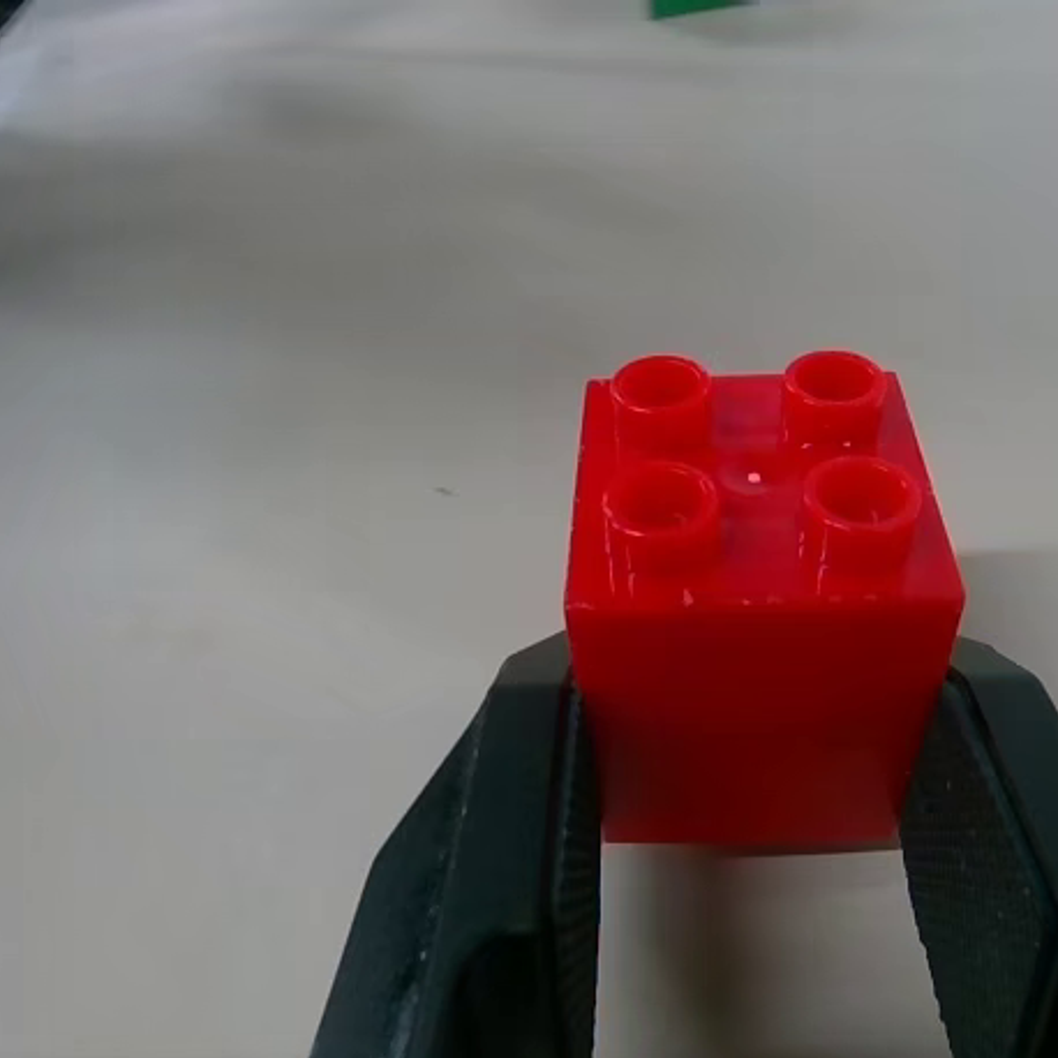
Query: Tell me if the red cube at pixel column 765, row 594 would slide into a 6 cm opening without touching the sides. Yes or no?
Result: yes
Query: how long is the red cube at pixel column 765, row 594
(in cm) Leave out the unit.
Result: 4.7
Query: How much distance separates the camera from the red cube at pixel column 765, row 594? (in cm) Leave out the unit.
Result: 7.1
